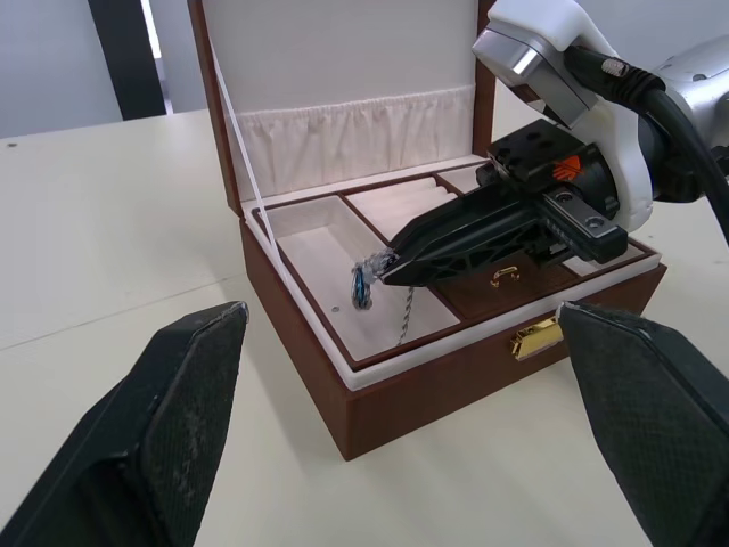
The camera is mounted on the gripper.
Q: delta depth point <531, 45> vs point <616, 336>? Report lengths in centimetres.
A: 6.9
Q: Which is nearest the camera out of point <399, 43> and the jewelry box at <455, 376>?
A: jewelry box at <455, 376>
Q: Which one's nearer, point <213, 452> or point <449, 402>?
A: point <213, 452>
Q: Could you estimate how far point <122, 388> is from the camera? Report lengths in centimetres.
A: 6.4
